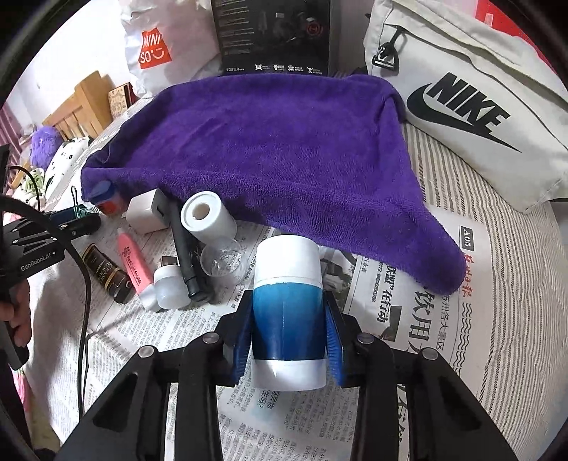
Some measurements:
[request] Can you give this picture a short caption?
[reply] Small items and a folded towel on newspaper
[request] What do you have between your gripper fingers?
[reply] A white cylindrical container with a blue band is between the gripper fingers.
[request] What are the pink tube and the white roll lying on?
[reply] Sheets of newspaper
[request] How much farther into the scene does the purple terry towel near (x=269, y=149) lie than the white plug adapter near (x=145, y=210)?
[reply] roughly 54 millimeters
[request] What's the length of the vector from the point at (x=232, y=198) to the white roll near (x=208, y=220)?
[reply] roughly 23 millimeters
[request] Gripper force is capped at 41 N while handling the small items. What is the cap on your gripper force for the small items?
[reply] 41 N
[request] Are the camera and the spot near (x=185, y=258) separated by more than 200 millimeters?
[reply] no
